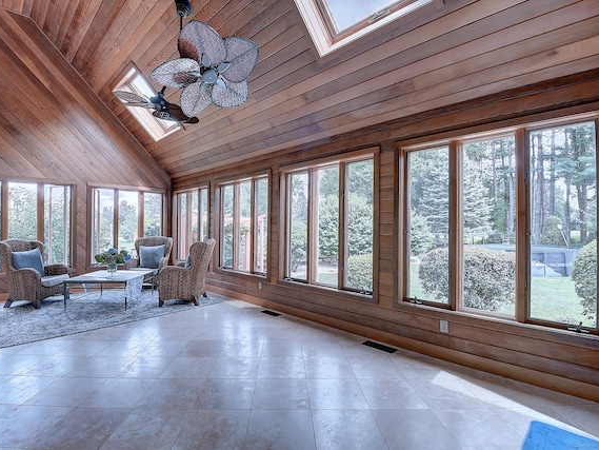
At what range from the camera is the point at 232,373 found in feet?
9.17

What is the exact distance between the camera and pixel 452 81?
114 inches

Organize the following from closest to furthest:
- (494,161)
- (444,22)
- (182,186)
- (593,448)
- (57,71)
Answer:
(593,448)
(444,22)
(494,161)
(57,71)
(182,186)

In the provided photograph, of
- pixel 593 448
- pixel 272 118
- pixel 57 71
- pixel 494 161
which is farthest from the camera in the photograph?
pixel 57 71

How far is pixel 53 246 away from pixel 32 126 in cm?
229

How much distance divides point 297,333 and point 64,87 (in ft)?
19.6

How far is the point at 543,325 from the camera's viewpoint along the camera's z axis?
273 cm

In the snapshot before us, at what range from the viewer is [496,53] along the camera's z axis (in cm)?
253

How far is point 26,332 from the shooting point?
12.1 ft

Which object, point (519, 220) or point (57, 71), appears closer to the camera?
point (519, 220)

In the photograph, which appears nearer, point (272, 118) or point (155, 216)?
point (272, 118)

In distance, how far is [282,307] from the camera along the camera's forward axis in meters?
4.88

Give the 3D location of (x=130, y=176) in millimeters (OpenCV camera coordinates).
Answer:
(-3827, -1090, 6772)

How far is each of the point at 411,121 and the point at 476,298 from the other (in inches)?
77.9

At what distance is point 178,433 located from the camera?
195 cm

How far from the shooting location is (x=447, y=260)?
3.31m

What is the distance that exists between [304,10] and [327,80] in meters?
0.72

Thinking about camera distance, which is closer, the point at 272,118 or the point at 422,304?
the point at 422,304

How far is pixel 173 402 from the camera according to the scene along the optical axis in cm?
231

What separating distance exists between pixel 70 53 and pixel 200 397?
19.5 feet

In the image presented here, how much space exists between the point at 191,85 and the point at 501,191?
9.99 feet

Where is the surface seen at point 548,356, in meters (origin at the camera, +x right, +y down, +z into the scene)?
(2.08, 1.10, 2.64)

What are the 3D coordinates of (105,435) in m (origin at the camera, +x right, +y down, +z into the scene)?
(-1.23, 1.34, 1.90)
